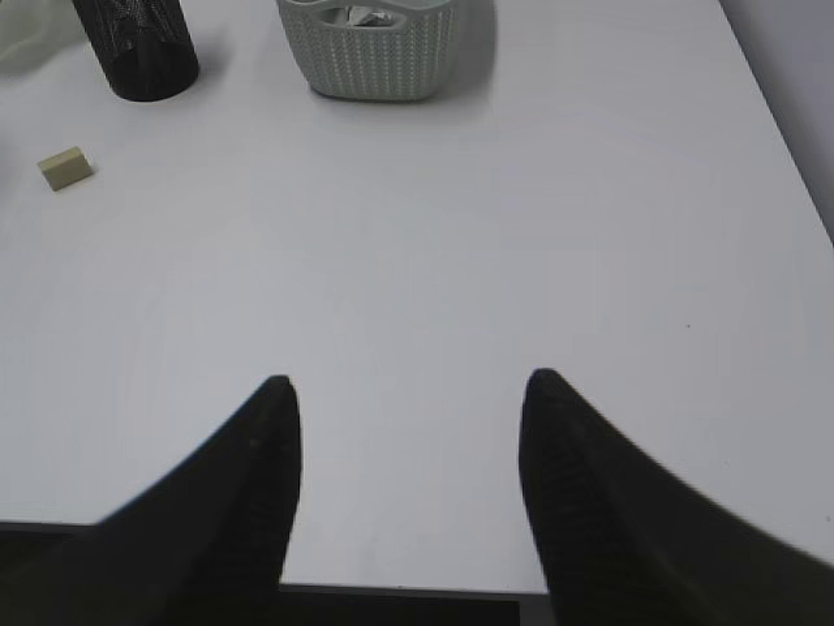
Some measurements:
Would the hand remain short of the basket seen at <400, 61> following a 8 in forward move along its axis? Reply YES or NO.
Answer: YES
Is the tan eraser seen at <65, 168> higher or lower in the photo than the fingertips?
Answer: Higher
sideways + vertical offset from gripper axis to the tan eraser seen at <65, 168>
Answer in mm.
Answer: Left: 247 mm, then down: 41 mm
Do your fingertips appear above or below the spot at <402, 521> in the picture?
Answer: Above
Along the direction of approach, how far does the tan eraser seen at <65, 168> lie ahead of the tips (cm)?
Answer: 37.2 cm
